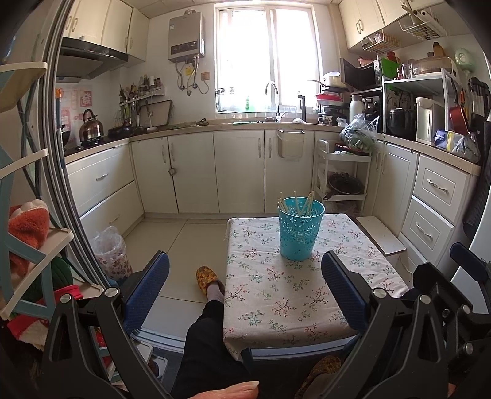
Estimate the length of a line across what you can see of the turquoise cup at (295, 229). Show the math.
True size: about 11.0 cm
Endpoints: (279, 227), (318, 232)
Size in pixels = sqrt((318 - 279)^2 + (232 - 227)^2) = 39 px
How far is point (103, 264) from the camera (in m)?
0.789
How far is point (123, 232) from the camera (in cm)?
129.4
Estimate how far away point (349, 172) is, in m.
1.303
